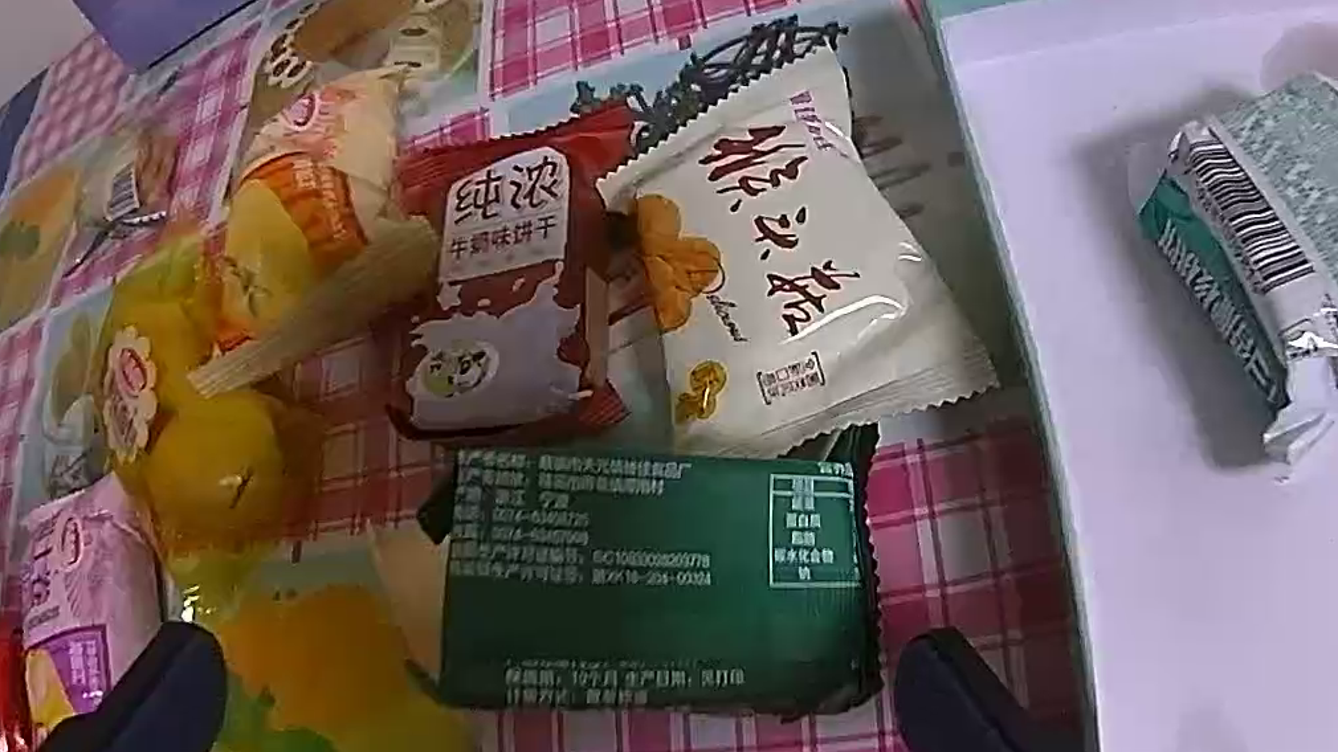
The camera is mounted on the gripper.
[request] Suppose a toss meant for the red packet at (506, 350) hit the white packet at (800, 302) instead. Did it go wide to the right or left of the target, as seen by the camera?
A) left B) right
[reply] B)
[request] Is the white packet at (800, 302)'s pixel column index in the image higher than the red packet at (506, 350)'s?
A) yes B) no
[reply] A)
